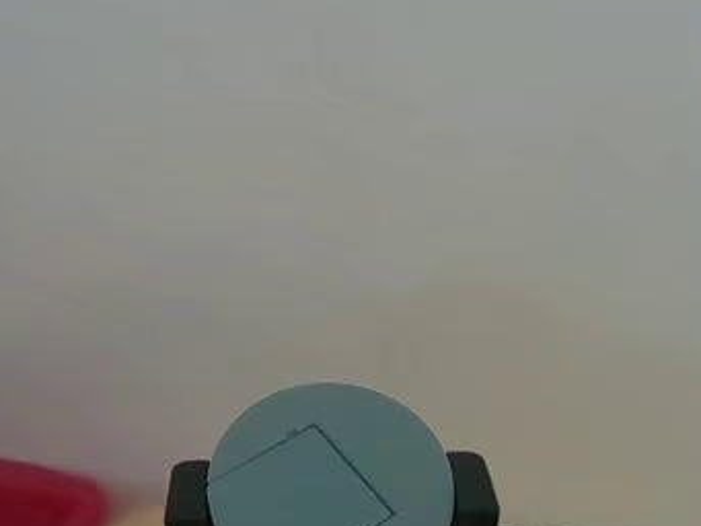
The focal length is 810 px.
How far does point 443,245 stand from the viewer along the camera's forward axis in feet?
0.955

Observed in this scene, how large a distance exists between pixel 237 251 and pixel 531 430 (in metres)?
0.134

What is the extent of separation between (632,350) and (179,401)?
0.598 feet

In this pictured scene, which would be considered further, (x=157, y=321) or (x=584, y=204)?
(x=157, y=321)

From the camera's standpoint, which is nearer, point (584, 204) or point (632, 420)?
point (584, 204)

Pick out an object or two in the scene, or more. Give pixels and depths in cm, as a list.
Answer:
- blue-grey lid [327,506]: 15.3 cm

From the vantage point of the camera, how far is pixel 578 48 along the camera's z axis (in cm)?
25.7

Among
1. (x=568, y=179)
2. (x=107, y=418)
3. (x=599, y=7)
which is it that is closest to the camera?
(x=599, y=7)

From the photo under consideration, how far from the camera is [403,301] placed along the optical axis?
0.303 m

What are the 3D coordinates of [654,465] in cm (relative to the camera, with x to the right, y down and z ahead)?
(11.8, 7.9, 31.6)

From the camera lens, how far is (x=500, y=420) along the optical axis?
319 mm

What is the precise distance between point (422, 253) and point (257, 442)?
14.4 centimetres

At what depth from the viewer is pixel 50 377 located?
345 millimetres

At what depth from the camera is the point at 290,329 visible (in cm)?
31.6

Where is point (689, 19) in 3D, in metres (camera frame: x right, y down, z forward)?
(0.100, -0.072, 0.250)

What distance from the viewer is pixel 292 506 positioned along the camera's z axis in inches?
6.05

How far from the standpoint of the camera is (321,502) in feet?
0.505

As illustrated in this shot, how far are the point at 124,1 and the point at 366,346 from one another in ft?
0.498
